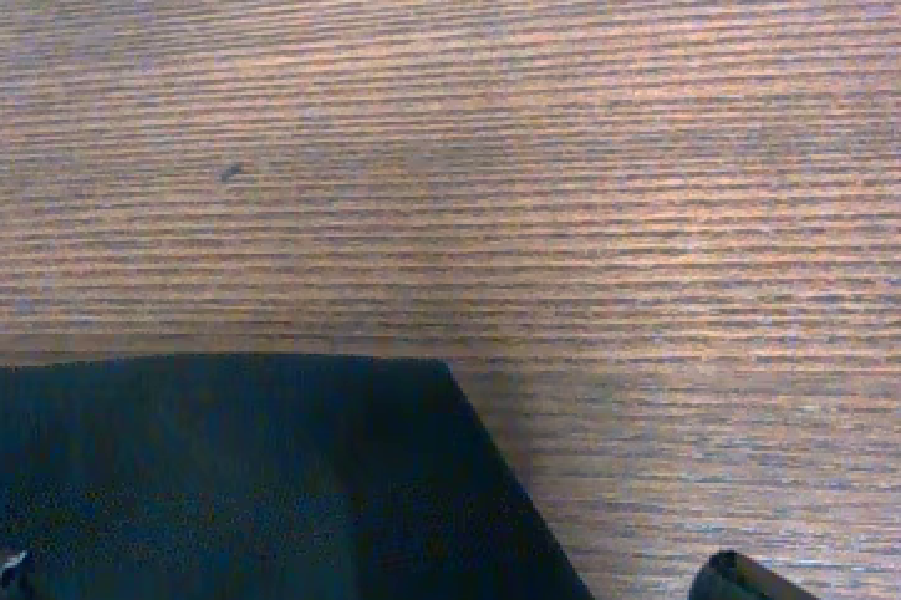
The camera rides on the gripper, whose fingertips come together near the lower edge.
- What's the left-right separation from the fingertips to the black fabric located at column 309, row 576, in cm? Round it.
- Left: 1 centimeter
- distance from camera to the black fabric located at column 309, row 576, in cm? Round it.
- ~13 centimeters
